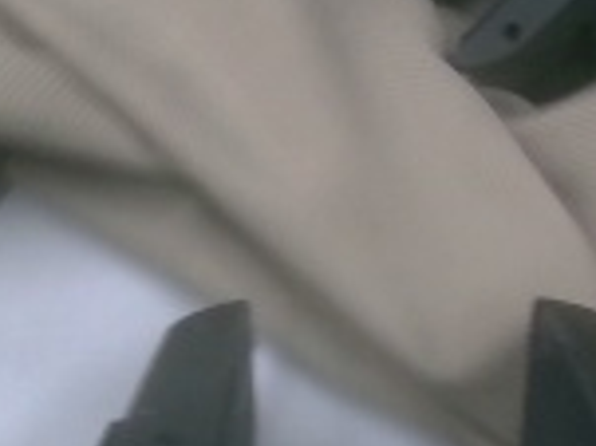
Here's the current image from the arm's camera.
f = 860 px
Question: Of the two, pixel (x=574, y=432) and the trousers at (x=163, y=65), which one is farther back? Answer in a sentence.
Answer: Checking pixel (x=574, y=432) against the trousers at (x=163, y=65), the farther from the camera turns out to be the trousers at (x=163, y=65).

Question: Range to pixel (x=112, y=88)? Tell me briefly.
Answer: Looking through the camera, pixel (x=112, y=88) is about 11.2 cm away.

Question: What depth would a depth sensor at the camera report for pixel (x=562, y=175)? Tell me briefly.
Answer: The picture puts pixel (x=562, y=175) at a depth of 11.5 cm.

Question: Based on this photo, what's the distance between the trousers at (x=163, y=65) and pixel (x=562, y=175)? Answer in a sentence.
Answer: The estimated distance from pixel (x=562, y=175) to the trousers at (x=163, y=65) is 5.5 cm.

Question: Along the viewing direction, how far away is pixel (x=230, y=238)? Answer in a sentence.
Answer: From the viewpoint of this photo, pixel (x=230, y=238) is 10.7 cm away.

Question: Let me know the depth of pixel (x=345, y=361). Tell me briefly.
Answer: Pixel (x=345, y=361) lies at roughly 9.9 cm from the camera.

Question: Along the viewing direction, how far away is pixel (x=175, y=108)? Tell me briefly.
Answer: The depth at pixel (x=175, y=108) is 11.1 cm.

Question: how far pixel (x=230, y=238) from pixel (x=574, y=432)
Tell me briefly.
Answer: The distance of pixel (x=230, y=238) from pixel (x=574, y=432) is about 4.8 cm.

